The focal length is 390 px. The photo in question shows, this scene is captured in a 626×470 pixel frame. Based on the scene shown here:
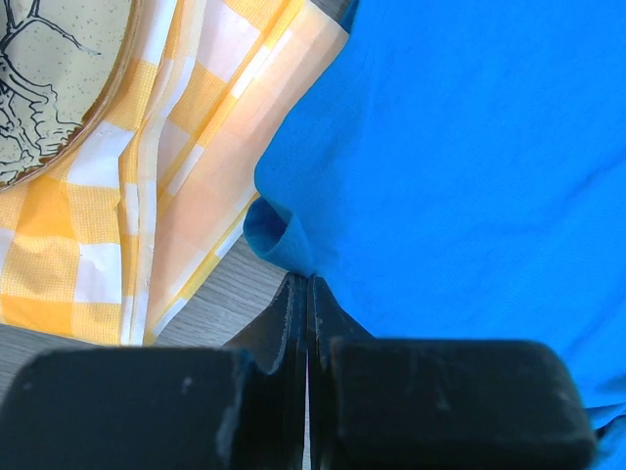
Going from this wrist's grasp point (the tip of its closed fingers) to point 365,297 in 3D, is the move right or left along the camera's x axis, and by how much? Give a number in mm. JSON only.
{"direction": "right", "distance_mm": 33}

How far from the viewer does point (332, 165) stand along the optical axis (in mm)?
192

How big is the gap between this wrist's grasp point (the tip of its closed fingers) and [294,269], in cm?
1.0

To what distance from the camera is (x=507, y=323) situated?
25.9 centimetres

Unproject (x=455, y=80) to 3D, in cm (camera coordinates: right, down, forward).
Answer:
(7.4, -8.2, 20.0)

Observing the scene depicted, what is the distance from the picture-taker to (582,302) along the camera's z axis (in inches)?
10.74

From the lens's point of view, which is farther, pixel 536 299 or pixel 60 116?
pixel 536 299

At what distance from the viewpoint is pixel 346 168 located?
0.197 metres

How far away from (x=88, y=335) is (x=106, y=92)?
97 mm

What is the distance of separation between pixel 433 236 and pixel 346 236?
55 millimetres

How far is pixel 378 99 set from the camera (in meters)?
0.191

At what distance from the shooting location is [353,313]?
22.6 centimetres

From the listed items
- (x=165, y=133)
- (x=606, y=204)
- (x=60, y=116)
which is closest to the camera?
(x=60, y=116)

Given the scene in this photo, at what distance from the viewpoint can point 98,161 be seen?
13.4 centimetres

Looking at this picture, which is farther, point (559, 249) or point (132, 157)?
point (559, 249)

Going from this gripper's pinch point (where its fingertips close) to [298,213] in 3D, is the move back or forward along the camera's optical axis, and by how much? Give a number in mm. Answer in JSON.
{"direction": "forward", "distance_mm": 43}

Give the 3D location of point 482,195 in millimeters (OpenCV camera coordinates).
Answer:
(100, -25, 226)

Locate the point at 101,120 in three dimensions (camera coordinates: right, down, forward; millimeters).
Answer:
(-75, -41, 135)

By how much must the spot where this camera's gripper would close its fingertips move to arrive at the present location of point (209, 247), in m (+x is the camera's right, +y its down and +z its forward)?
(-0.047, -0.013, 0.036)

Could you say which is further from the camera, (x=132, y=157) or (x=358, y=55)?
(x=358, y=55)

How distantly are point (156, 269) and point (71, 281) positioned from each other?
0.037 meters

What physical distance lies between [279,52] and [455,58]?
0.303 ft

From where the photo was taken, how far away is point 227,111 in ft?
0.558

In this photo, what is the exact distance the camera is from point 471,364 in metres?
0.034

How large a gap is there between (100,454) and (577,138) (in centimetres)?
28.2

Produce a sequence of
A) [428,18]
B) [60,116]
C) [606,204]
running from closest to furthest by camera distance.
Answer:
[60,116]
[428,18]
[606,204]

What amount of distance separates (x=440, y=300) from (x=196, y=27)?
0.197 metres
